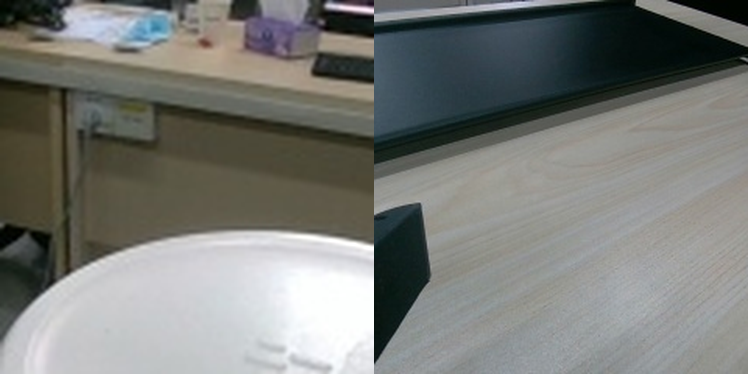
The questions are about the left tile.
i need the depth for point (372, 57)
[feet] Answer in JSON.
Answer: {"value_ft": 5.6}
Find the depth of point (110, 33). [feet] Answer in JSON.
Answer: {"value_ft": 5.8}
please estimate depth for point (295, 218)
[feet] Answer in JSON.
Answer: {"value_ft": 5.0}
